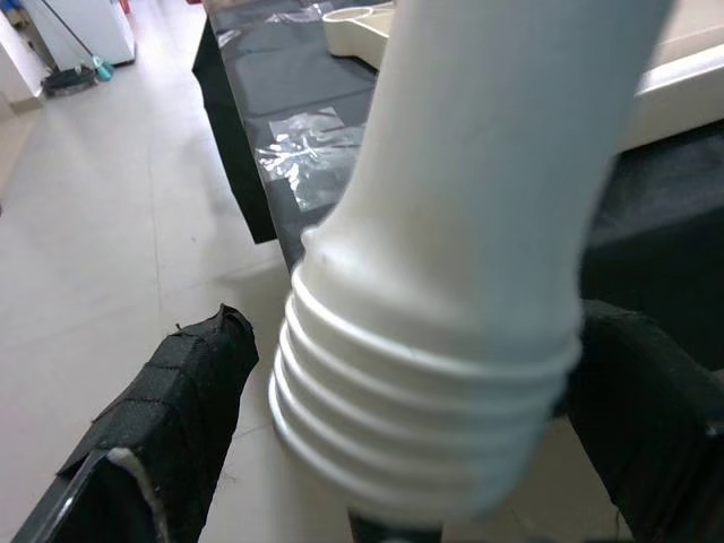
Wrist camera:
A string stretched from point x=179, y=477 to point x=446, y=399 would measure four centimetres.
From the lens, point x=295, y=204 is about twenty-five centimetres away.
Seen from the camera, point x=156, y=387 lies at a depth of seven centimetres.
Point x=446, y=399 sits six centimetres from the camera.
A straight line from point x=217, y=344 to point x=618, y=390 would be seven centimetres long.
